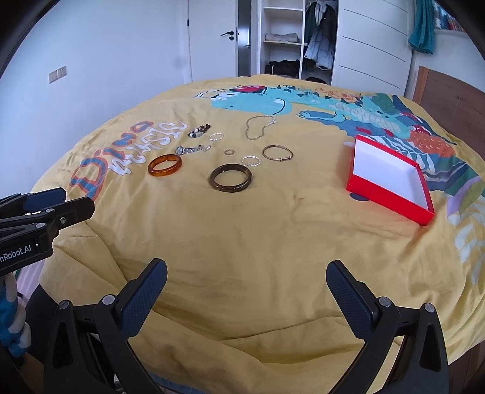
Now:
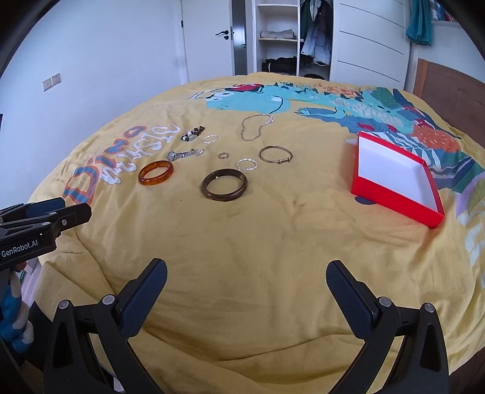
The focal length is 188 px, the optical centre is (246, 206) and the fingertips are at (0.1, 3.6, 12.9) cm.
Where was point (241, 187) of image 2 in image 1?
[246, 180]
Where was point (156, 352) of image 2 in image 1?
[167, 331]
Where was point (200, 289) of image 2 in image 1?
[208, 269]
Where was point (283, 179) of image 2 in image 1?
[284, 176]
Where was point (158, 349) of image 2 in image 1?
[168, 327]
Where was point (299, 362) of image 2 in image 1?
[298, 343]
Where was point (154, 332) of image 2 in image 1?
[162, 312]
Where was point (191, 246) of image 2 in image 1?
[200, 231]
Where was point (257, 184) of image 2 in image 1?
[261, 178]
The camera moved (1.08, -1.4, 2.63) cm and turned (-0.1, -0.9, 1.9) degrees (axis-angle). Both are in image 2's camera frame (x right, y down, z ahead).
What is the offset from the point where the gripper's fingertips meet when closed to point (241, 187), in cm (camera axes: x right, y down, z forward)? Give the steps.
Same point in image 1: (246, 180)
Lens distortion: small
Corrected for the turn = (246, 180) rotated by (0.1, 0.9, -1.9) degrees = (248, 180)
Shift in x = 248 - 241 = 7 px, too small to triangulate
Depth ~ 29.3 cm
Right of the camera = (x - centre x) * depth / focal length = (241 - 246) * 29.3 / 188 = -0.8 cm
Down from the camera = (y - centre y) * depth / focal length = (187 - 206) * 29.3 / 188 = -3.0 cm
From the fingertips = (right, down, depth) - fingertips = (-0.8, -3.0, 29.3) - (0.1, 3.6, 12.9) = (-0.9, -6.6, 16.4) cm
Would the fingertips close on that exact spot? no
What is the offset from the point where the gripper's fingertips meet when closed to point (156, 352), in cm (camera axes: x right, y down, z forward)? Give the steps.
Same point in image 1: (167, 331)
Lens distortion: too large to triangulate
Depth ~ 12.6 cm
Right of the camera ~ -8.9 cm
Down from the camera ~ 14.4 cm
From the fingertips = (right, down, depth) - fingertips = (-8.9, 14.4, 12.6) - (0.1, 3.6, 12.9) = (-9.0, 10.8, -0.3) cm
Would the fingertips close on that exact spot? no
